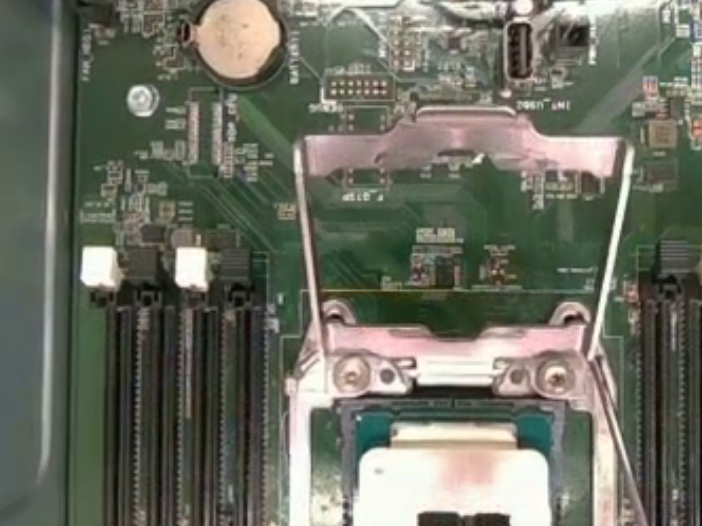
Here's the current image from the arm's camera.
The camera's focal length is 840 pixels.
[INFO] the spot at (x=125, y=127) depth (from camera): 204 millimeters
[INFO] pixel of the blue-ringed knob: not in frame
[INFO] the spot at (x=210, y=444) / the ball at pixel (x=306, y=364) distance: not in view
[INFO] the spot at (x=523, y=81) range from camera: 182 millimeters
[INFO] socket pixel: (x=645, y=476)
